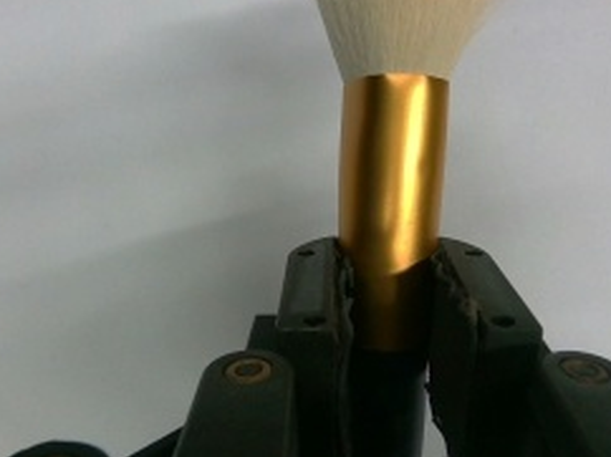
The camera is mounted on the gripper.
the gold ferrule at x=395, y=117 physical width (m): 0.015
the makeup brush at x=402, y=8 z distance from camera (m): 0.072
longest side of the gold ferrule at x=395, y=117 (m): 0.043
